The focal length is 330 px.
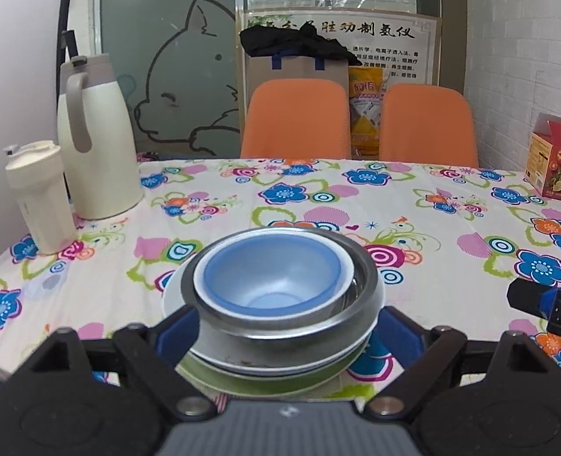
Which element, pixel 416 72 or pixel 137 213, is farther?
pixel 416 72

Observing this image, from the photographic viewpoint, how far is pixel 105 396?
2.17 inches

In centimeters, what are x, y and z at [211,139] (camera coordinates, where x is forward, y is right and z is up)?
(167.0, -36.9, 46.9)

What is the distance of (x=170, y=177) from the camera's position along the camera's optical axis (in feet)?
2.016

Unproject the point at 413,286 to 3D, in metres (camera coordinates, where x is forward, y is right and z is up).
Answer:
(0.312, 0.136, -0.060)

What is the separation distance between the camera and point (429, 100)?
1000mm

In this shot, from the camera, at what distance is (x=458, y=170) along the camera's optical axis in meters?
0.624

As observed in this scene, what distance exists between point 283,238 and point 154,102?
5.361 ft

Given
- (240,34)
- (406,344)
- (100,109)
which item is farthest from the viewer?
(240,34)

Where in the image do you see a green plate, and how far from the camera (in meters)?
(237, 380), 0.195 meters

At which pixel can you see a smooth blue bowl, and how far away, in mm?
(271, 278), 276 mm

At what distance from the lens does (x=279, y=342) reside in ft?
0.592

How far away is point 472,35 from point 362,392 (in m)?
1.578

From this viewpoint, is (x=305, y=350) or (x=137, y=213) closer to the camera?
(x=305, y=350)

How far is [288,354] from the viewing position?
0.183m

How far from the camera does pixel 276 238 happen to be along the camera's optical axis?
28.2cm

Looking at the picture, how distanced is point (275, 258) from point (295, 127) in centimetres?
85.2

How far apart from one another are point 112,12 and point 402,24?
1515 mm

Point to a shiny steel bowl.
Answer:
(365, 276)

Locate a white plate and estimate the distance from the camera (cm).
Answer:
[176,294], 22.8 cm

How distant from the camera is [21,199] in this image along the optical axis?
333 millimetres
